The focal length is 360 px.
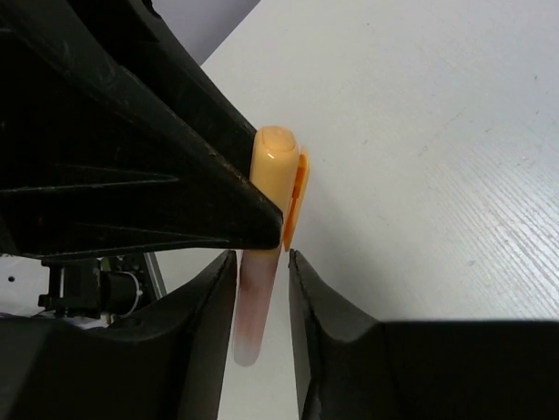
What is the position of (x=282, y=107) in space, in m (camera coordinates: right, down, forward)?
(0.004, -0.137, 0.481)

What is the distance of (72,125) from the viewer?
0.094 meters

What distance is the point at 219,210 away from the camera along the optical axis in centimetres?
10.9

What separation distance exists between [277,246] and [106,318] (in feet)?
1.523

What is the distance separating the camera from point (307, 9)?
0.500m

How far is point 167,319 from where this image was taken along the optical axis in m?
0.077

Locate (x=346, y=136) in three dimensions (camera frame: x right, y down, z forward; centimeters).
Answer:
(7.8, -8.6, 41.8)

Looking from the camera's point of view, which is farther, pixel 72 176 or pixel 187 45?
pixel 187 45

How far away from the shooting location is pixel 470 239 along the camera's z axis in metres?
0.322

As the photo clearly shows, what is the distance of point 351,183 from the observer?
39.9 centimetres

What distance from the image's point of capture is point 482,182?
328mm

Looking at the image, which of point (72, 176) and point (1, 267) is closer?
point (72, 176)

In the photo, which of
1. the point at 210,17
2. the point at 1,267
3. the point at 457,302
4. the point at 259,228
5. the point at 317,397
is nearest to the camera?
the point at 317,397

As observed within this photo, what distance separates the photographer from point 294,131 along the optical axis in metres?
0.461

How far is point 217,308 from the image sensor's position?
0.098 metres

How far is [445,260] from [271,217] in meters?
0.272

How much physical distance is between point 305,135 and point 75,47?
38.2 centimetres

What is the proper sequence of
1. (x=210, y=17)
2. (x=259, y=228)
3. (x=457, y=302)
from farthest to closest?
(x=210, y=17) > (x=457, y=302) > (x=259, y=228)

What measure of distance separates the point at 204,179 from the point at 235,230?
0.066 feet

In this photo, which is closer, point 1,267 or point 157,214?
point 157,214

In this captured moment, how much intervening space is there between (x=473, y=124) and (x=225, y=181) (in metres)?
0.324

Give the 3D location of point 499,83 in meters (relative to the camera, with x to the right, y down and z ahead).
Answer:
(0.210, -0.121, 0.341)
